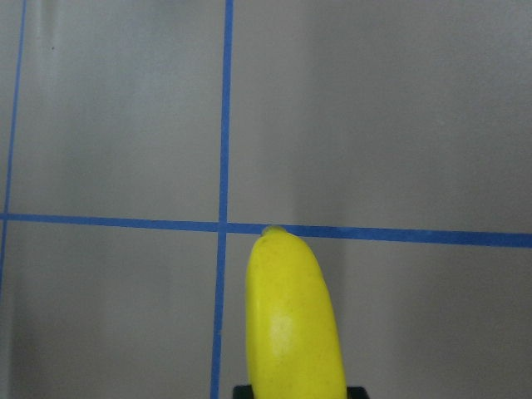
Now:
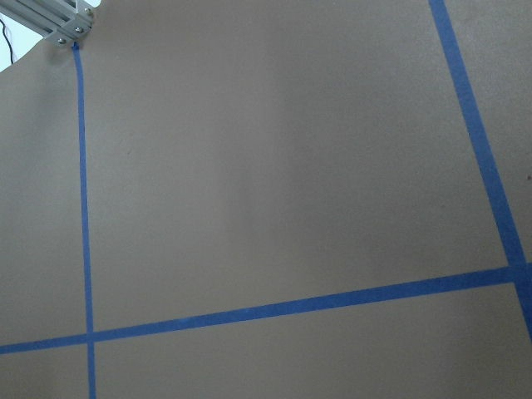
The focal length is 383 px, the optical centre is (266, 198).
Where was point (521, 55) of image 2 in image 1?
out of view
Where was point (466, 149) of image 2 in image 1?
out of view
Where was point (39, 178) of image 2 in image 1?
[171, 50]
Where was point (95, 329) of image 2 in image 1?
[229, 220]
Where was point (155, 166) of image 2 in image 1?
[328, 57]
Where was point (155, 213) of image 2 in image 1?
[320, 110]
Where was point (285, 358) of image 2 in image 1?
[468, 289]
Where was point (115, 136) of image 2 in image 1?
[276, 15]
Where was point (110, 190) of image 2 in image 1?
[263, 76]
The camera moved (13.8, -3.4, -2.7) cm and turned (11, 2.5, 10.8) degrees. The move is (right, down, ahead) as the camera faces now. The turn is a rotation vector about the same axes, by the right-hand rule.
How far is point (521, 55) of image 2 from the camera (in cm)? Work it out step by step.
Match in image 1: out of view, so can't triangulate
Depth by eye: about 26.1 cm
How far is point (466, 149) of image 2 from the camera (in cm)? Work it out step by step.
Match in image 1: out of view, so can't triangulate
Depth by eye: about 26.8 cm
